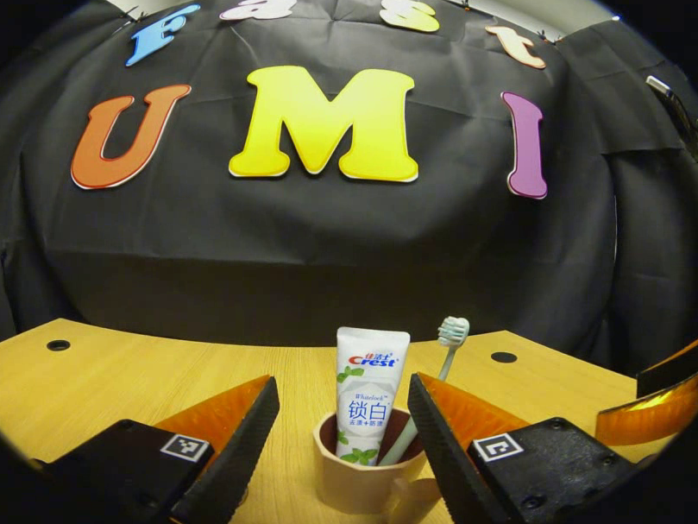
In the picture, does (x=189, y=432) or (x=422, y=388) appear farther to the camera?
(x=422, y=388)

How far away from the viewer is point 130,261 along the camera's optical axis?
0.40 metres

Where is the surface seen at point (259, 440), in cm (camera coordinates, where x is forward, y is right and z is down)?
(9.9, -4.2, 9.4)

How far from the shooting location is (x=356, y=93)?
45.9 centimetres

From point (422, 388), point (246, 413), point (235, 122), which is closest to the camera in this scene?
point (246, 413)

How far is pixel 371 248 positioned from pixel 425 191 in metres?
0.16

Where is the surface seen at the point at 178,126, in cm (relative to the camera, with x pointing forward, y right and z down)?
(41.3, -34.3, -31.0)

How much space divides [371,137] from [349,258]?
0.858ft

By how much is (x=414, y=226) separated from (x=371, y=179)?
12.5cm

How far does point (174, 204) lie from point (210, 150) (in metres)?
0.13

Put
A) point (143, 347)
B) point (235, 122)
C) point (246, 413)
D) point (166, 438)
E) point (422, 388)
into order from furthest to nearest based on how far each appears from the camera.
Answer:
point (235, 122), point (143, 347), point (422, 388), point (246, 413), point (166, 438)

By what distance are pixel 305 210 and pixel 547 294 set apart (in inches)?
25.65

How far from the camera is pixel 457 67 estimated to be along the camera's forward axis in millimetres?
489

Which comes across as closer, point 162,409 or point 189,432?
point 189,432

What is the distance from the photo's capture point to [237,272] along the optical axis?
453 millimetres

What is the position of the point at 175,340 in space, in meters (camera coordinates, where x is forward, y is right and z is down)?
(0.430, -0.330, 0.167)

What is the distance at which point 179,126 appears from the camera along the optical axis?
1.356ft

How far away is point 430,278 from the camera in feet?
1.74

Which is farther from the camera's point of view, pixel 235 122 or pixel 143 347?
pixel 235 122

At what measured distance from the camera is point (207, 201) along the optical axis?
434 mm

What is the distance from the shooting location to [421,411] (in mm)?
111

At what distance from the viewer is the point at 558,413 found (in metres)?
0.24

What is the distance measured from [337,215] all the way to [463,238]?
258 millimetres
